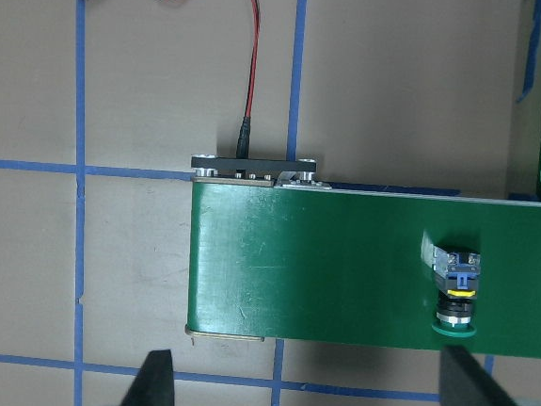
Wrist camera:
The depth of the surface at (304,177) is 0.44 m.
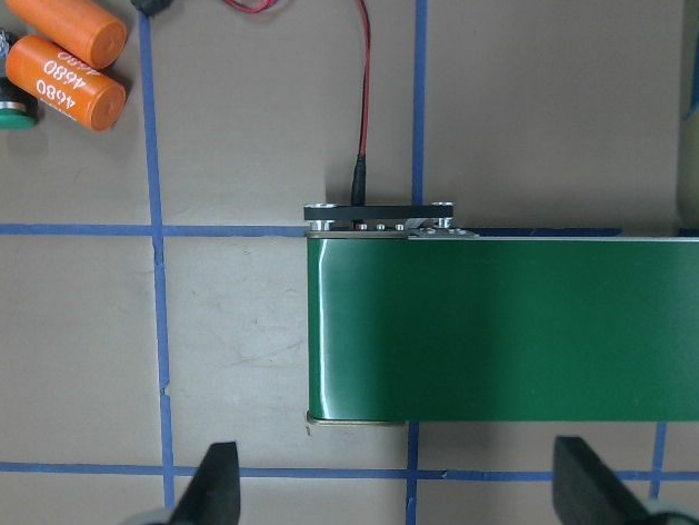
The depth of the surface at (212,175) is 0.47 m.
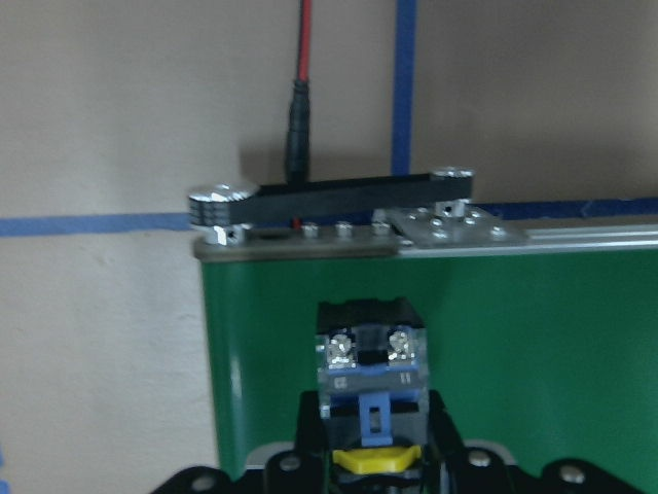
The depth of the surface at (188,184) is 0.24 m.
